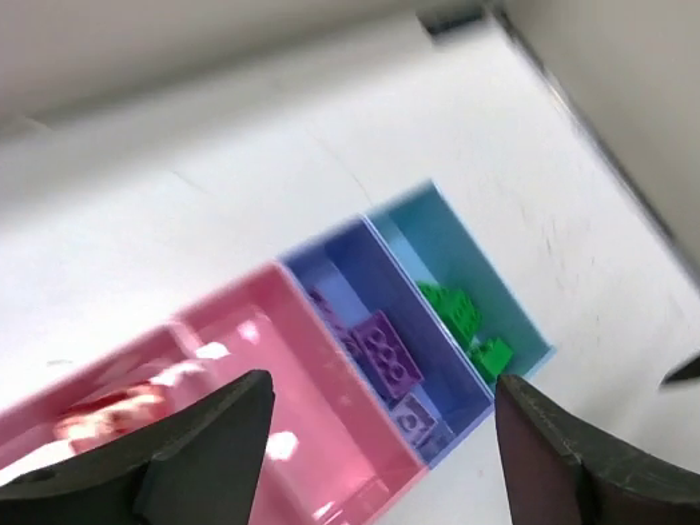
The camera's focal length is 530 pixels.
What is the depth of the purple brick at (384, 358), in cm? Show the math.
Actual span ≈ 6.4 cm
Edge pixels: (362, 322), (405, 392)
Span in pixels = √((405 - 362)² + (392 - 322)²) = 82 px
Depth = focal length × actual span / span in pixels = 530 × 6.4 / 82 = 41.4 cm
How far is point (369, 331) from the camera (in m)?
0.406
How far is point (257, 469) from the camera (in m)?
0.138
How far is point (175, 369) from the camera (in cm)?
35.1
